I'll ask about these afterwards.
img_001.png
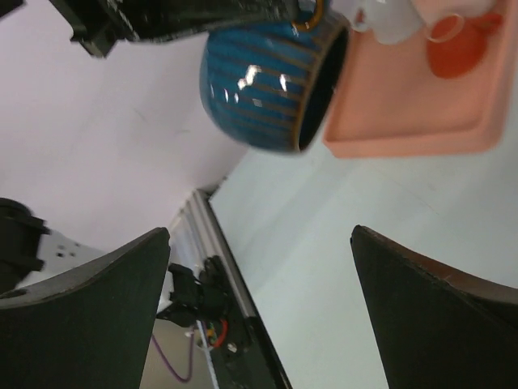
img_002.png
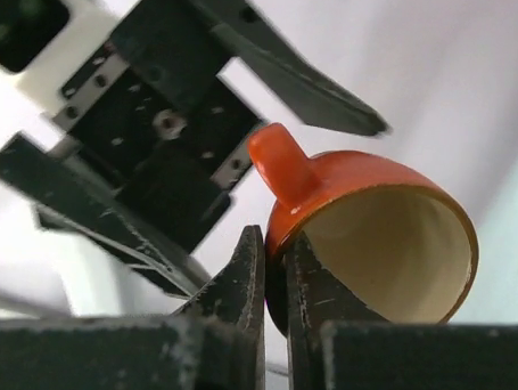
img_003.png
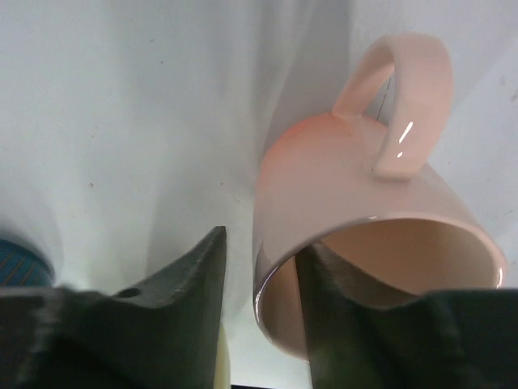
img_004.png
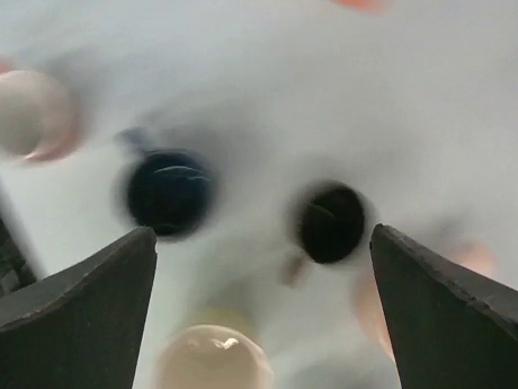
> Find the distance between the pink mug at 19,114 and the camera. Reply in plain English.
I'd say 34.3 centimeters.
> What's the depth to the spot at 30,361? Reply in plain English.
I'd say 7.3 centimeters.
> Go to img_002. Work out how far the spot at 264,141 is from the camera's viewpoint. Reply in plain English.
Approximately 12.1 centimeters.
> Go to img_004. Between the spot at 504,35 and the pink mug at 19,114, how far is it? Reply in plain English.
Roughly 47.0 centimeters in a straight line.
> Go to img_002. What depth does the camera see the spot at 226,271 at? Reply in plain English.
About 10.4 centimeters from the camera.
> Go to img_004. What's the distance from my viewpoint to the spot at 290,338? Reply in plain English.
42.3 centimeters from the camera.
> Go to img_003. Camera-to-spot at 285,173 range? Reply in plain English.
Roughly 12.8 centimeters.
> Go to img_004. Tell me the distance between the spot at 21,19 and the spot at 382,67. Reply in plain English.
Approximately 35.5 centimeters.
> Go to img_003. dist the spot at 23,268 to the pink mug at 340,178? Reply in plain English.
~21.2 centimeters
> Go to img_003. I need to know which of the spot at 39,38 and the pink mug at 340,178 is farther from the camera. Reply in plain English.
The spot at 39,38, it's more distant.
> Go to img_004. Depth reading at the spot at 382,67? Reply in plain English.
44.0 centimeters from the camera.
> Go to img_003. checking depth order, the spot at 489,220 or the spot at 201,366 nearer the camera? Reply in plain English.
The closer one is the spot at 201,366.
